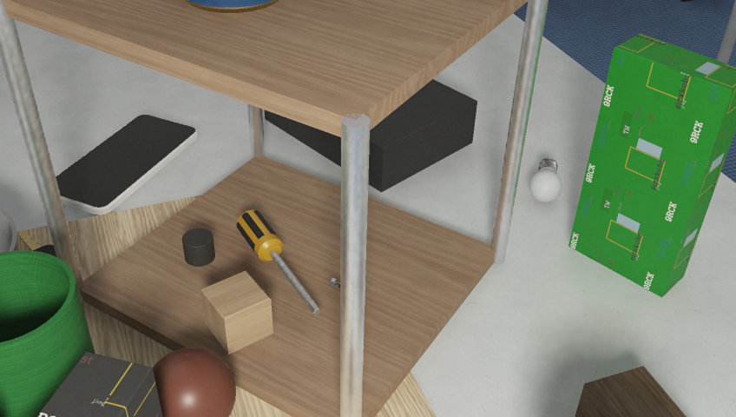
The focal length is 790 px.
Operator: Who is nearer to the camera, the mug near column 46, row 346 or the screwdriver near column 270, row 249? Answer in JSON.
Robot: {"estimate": "mug"}
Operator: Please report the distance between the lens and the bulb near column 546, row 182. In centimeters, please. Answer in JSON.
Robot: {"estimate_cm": 69.5}
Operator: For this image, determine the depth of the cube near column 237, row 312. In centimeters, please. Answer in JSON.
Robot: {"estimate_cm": 52.4}
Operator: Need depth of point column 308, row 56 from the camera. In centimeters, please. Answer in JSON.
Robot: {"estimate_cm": 40.2}
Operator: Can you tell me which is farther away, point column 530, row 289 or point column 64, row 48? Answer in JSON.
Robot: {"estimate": "point column 64, row 48"}
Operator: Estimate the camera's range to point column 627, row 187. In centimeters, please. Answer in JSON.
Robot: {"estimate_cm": 59.6}
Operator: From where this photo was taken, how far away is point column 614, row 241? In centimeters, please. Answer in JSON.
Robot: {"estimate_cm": 62.6}
